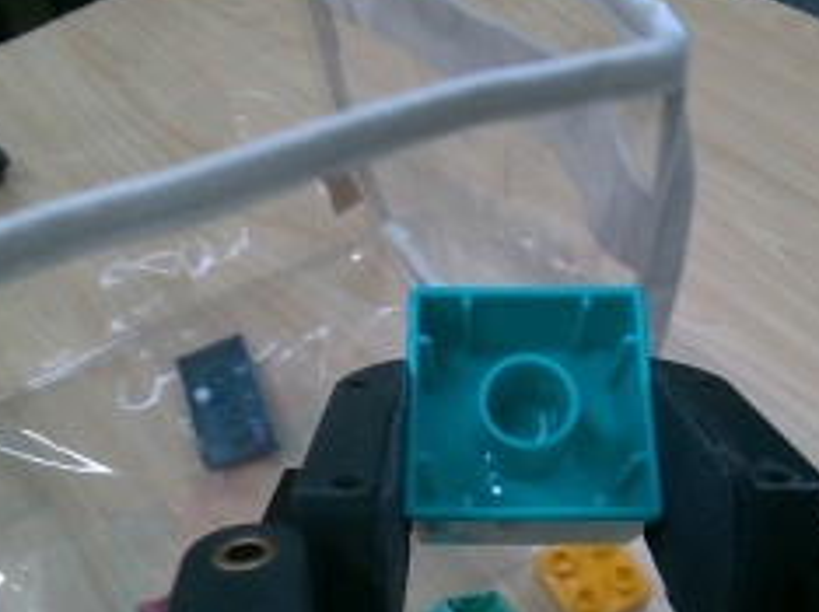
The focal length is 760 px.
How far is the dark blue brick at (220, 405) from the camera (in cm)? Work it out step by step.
Real size ≈ 3.1 cm
Edge pixels: (190, 415), (261, 393)
Size in the image = sqrt((261 - 190)^2 + (415 - 393)^2) = 74 px
Depth = focal length * real size / size in the image = 760 * 3.1 / 74 = 31.8 cm
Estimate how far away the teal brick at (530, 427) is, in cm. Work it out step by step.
Real size ≈ 3.3 cm
Edge pixels: (528, 289), (533, 541)
Size in the image = sqrt((533 - 528)^2 + (541 - 289)^2) = 252 px
Depth = focal length * real size / size in the image = 760 * 3.3 / 252 = 10.0 cm
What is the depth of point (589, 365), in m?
0.106
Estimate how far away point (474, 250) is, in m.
0.391
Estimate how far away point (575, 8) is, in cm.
51.0
